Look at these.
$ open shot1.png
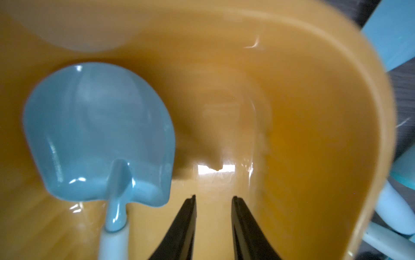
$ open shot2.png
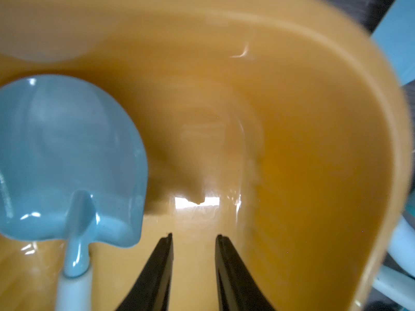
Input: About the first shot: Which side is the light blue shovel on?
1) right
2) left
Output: 2
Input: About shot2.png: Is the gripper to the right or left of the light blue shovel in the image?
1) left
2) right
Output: 2
